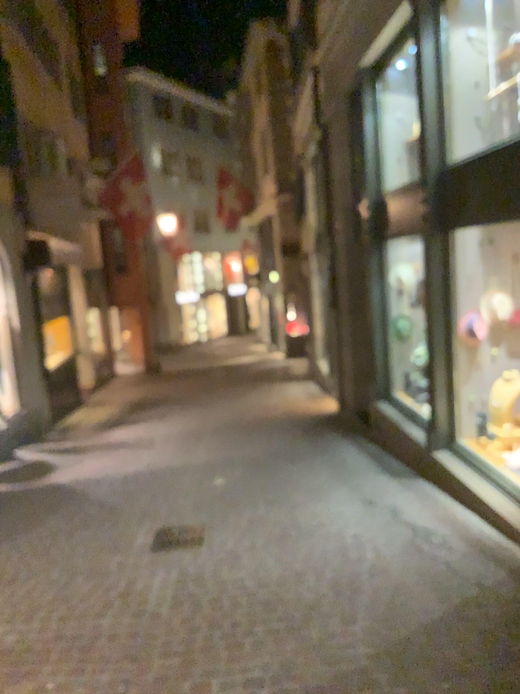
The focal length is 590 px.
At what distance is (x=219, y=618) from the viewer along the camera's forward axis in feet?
10.1

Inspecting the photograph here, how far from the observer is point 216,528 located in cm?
434

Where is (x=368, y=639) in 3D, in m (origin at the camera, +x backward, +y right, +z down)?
(-2.75, 0.51, 1.39)

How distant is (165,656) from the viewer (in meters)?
2.79

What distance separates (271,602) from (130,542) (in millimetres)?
1430

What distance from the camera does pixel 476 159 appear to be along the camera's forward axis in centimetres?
406

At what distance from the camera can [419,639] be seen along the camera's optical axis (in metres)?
2.70

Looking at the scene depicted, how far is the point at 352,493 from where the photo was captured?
486 centimetres

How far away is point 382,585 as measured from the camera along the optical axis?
3.23 metres

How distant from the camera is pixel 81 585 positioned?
3590 millimetres

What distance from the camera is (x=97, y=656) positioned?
2.84 metres

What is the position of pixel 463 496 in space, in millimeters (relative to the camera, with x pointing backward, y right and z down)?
(-4449, 1530, 1172)

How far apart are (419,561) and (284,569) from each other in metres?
0.80

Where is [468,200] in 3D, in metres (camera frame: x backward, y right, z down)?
(-4.18, 1.48, -0.98)
